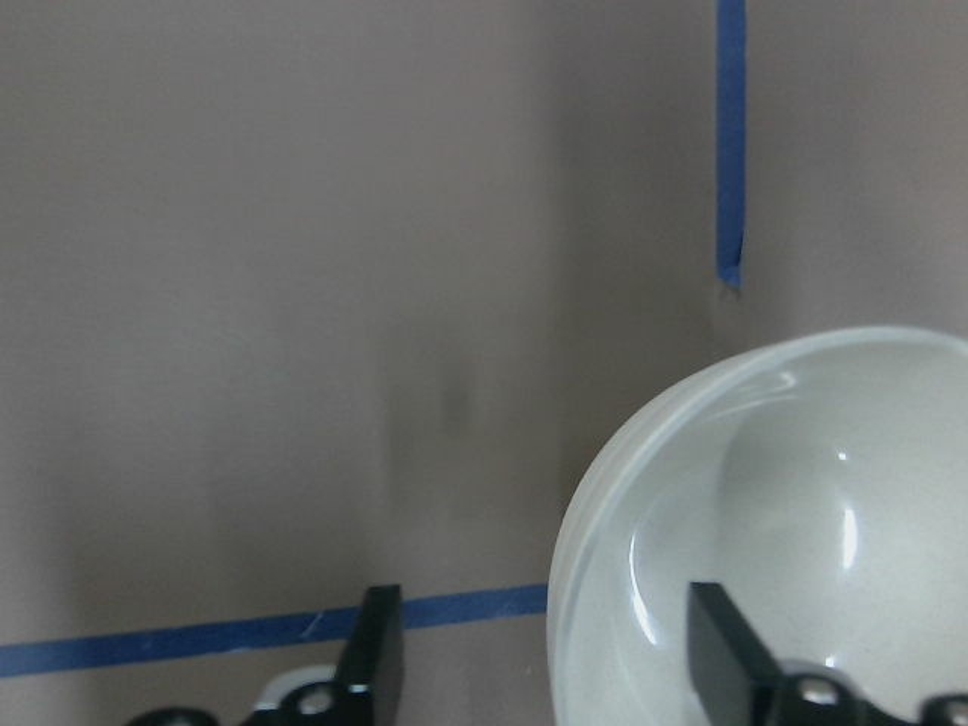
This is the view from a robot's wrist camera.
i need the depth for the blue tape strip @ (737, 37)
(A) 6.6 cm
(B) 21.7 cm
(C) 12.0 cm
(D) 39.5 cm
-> B
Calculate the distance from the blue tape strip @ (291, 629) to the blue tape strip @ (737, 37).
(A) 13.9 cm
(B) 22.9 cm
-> B
